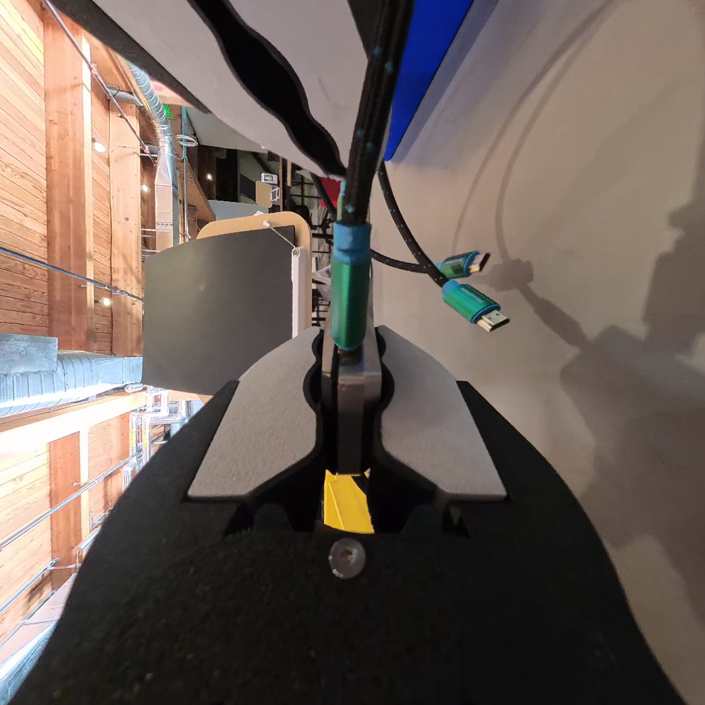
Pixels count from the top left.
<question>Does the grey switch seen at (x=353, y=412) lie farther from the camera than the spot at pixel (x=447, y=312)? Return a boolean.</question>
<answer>False</answer>
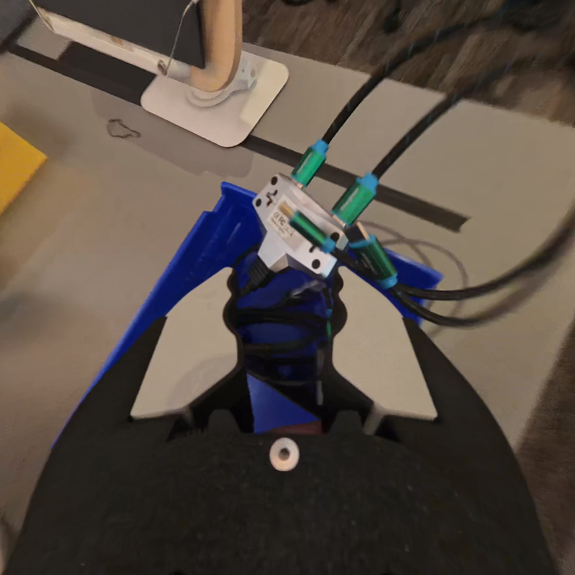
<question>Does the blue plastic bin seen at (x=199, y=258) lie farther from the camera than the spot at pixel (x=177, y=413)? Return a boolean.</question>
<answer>True</answer>
